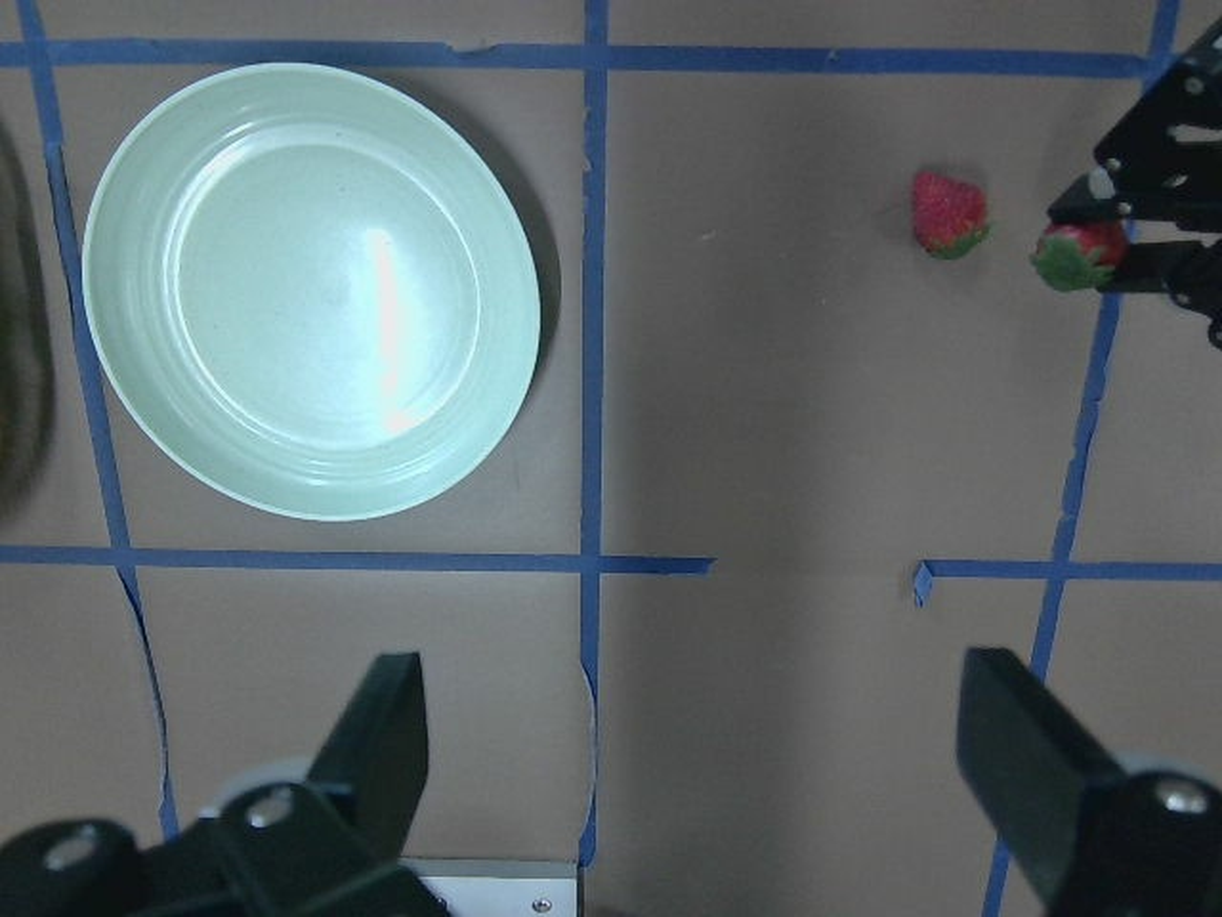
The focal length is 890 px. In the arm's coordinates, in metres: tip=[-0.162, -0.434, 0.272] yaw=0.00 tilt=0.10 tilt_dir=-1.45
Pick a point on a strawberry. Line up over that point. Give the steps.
Strawberry: at (948, 209)
Going straight down, the gripper lands at: (655, 362)
Gap right in the image ≈ 0.124 m
Gap up in the image ≈ 0.068 m
Image right, in the arm's axes = (cos(yaw), sin(yaw)) = (cos(0.00), sin(0.00)) = (1.000, 0.000)
Image up, in the arm's axes = (-sin(yaw), cos(yaw)) = (0.000, 1.000)
Move = gap right × image right + gap up × image up = 0.124 × (1.000, 0.000) + 0.068 × (0.000, 1.000) = (0.124, 0.068) m
Target = tip + move = (-0.162, -0.434) + (0.124, 0.068) = (-0.038, -0.366) m
Distance to move = √(0.124² + 0.068²) = 0.141 m
Lined up already (within 0.02 m)? 0.141 ≥ 0.02, so no
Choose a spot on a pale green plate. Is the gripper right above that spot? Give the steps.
Pale green plate: at (312, 287)
Going straight down, the gripper lands at: (655, 362)
Gap right in the image ≈ -0.155 m
Gap up in the image ≈ 0.039 m
Image right, in the arm's axes = (cos(yaw), sin(yaw)) = (cos(0.00), sin(0.00)) = (1.000, 0.000)
Image up, in the arm's axes = (-sin(yaw), cos(yaw)) = (0.000, 1.000)
Move = gap right × image right + gap up × image up = -0.155 × (1.000, 0.000) + 0.039 × (0.000, 1.000) = (-0.155, 0.039) m
Target = tip + move = (-0.162, -0.434) + (-0.155, 0.039) = (-0.317, -0.395) m
Distance to move = √((-0.155)² + 0.039²) = 0.160 m
Lined up (within 0.02 m)? 0.160 ≥ 0.02, so no
